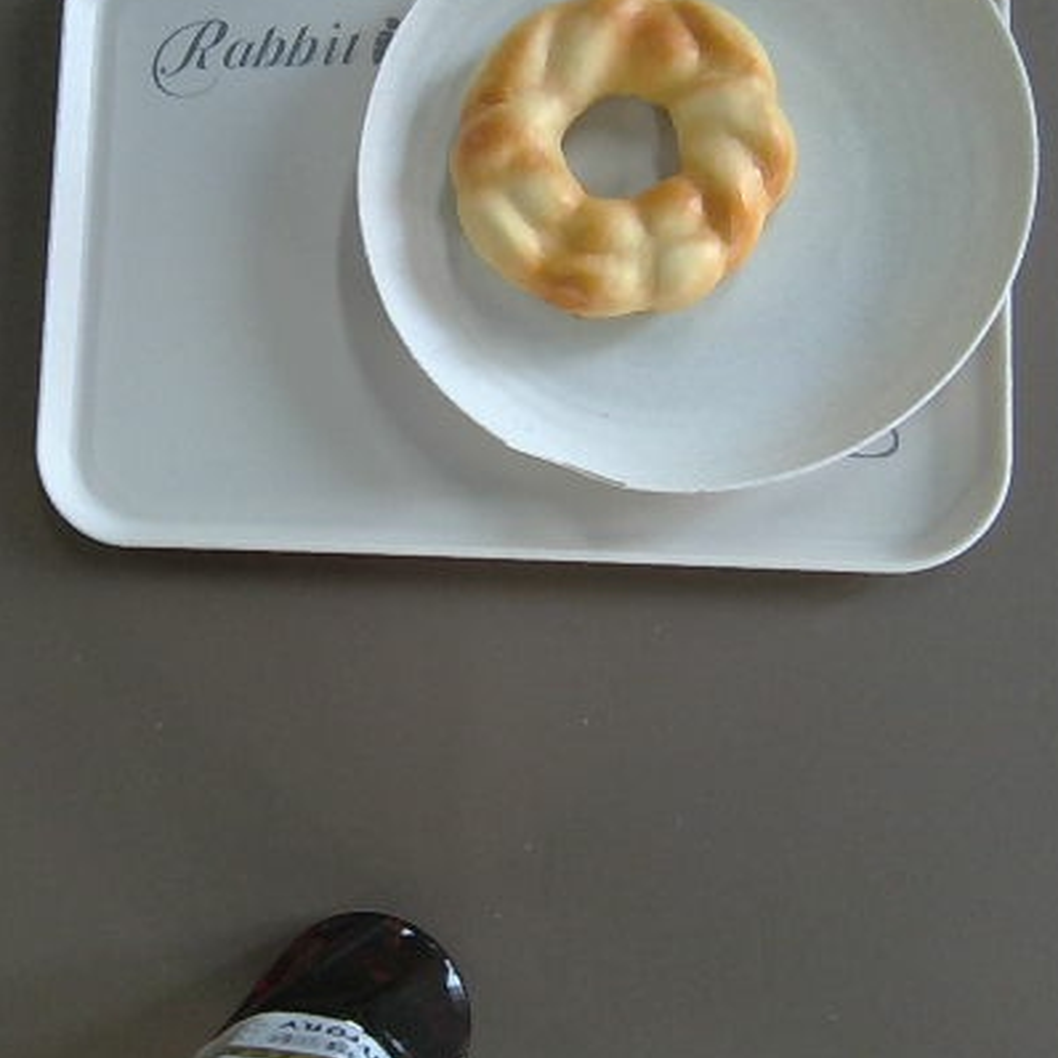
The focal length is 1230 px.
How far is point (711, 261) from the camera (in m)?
0.367
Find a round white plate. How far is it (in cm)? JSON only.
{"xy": [873, 280], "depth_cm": 38.2}
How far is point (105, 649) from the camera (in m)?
0.419
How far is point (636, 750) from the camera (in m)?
0.387
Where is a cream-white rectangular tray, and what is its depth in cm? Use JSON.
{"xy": [235, 400], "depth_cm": 41.8}
